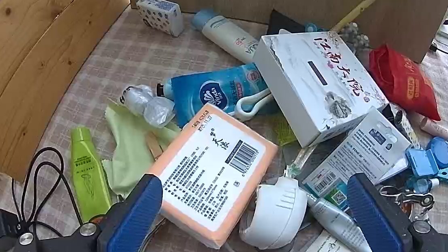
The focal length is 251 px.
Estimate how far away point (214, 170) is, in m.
0.202
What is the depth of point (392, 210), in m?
0.074
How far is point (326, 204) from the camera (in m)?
0.223
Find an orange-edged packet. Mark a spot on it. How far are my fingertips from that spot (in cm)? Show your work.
Where the fingertips would meet: at (255, 170), depth ≈ 13.1 cm
Orange-edged packet: at (214, 175), depth ≈ 19.9 cm
Ahead = object depth - fingertip depth = 19.9 - 13.1 = 6.8 cm
Right of the fingertips ≈ -3.4 cm
Down from the fingertips ≈ 2.4 cm
Straight-line distance = sqrt(ahead^2 + right^2 + down^2) = sqrt(6.8^2 + (-3.4)^2 + 2.4^2) = 8.0 cm
